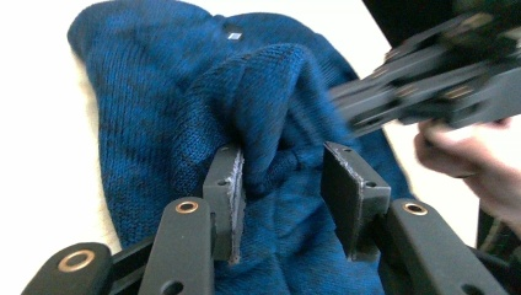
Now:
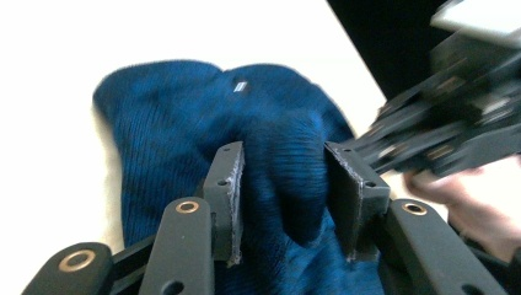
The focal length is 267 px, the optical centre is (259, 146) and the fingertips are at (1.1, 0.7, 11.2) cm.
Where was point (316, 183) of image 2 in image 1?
[339, 125]
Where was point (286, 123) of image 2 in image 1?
[305, 75]
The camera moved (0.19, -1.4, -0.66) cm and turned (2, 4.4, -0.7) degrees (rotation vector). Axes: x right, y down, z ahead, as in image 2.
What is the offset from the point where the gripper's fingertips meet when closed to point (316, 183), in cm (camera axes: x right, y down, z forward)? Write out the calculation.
Match in image 1: (339, 125)
Lens distortion: small
Without the rotation = (339, 125) rotated by (-2, -4.4, 0.7) degrees = (317, 136)
Disparity in y = 136 - 183 = -47 px
Pixels from centre = 136 - 146 = -10 px
Depth = (focal length * move down - pixels from centre * move ahead) / disparity = (267 * (-1.4) - (-10) * (-0.66)) / (-47) = (-373.8 - 6.6) / (-47) = -380.4 / (-47) = 8.1 cm
Right of the camera = (x - centre x) * depth / focal length = (316 - 259) * 8.1 / 267 = 1.7 cm
Down from the camera = (y - centre y) * depth / focal length = (183 - 146) * 8.1 / 267 = 1.1 cm
From the fingertips = (right, down, depth) - fingertips = (1.7, 1.1, 8.1) - (1.1, 0.7, 11.2) = (0.6, 0.4, -3.1) cm
If I closed now, would that point be between the fingertips? maybe
